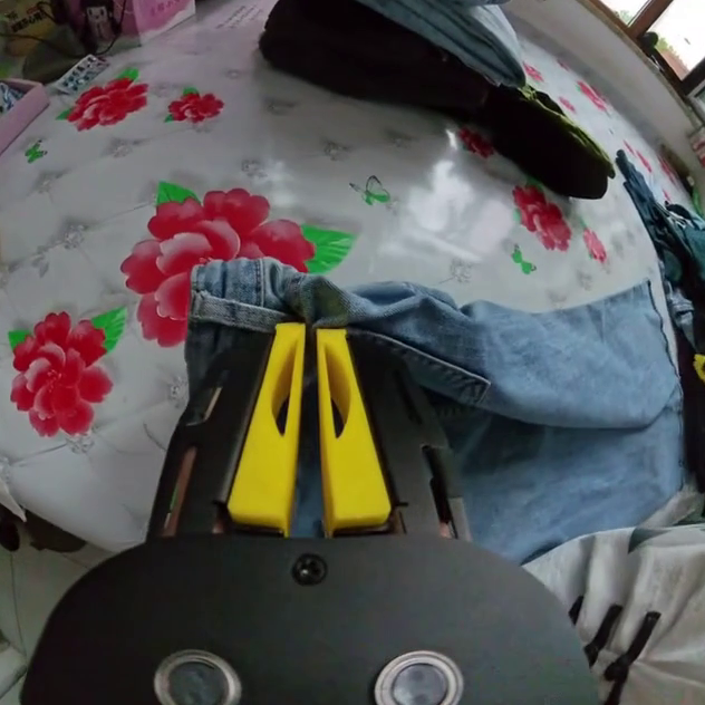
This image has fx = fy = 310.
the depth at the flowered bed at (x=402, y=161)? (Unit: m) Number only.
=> 0.409
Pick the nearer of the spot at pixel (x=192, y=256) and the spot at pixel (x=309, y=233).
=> spot at pixel (x=192, y=256)
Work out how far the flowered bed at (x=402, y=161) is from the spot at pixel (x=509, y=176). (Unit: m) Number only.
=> 0.230
